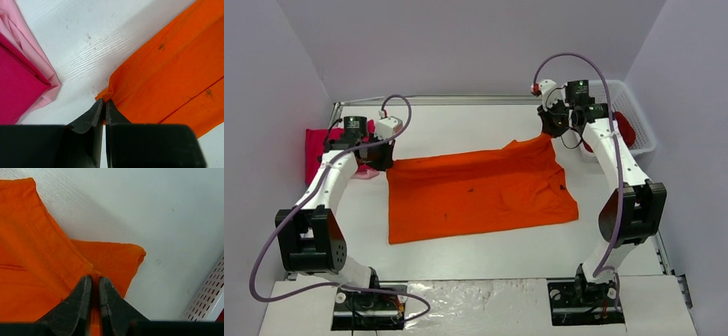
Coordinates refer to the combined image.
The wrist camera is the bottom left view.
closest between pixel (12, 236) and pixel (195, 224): pixel (12, 236)
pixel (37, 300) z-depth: 32.3 centimeters
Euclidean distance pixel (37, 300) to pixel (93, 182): 17.3 centimeters
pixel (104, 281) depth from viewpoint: 13.0 centimeters
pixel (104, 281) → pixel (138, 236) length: 23.0 centimeters
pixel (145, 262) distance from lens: 35.8 centimeters
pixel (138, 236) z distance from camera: 35.3 centimeters
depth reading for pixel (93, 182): 33.3 centimeters
